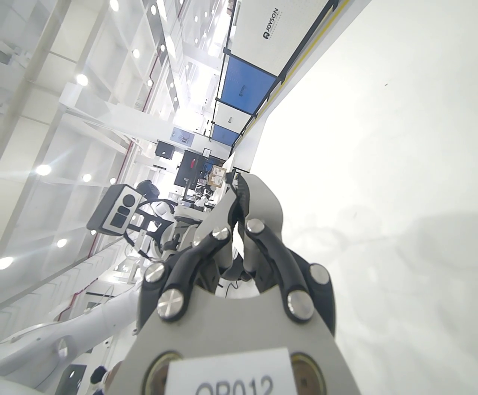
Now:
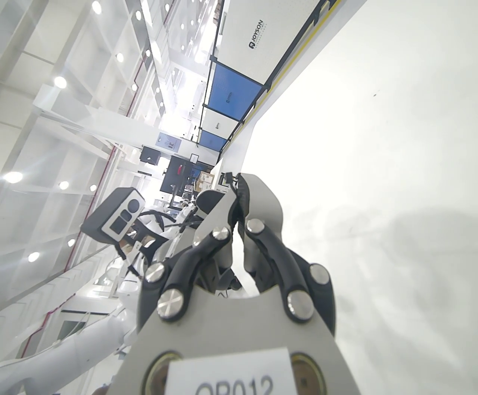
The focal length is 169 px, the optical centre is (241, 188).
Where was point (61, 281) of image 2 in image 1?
[85, 265]
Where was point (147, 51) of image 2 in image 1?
[161, 45]
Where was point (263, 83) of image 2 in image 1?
[277, 74]
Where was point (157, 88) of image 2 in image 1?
[171, 83]
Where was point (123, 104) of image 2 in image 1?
[139, 99]
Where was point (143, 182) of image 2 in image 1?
[158, 176]
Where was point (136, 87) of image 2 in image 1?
[152, 83]
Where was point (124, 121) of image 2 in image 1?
[140, 116]
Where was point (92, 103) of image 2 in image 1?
[111, 99]
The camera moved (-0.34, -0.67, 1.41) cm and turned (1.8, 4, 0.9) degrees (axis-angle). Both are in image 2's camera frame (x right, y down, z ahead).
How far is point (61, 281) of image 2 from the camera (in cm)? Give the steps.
In image 1: (85, 265)
Lens distortion: too large to triangulate
Depth ~ 527.8 cm
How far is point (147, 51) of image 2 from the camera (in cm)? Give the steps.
In image 1: (161, 45)
Lens distortion: small
With the camera's turn undone = (161, 45) rotated by (-1.8, -4, -0.9) degrees = (146, 50)
Disparity in x = 146 - 147 = -1 px, too small to triangulate
Depth ~ 595.7 cm
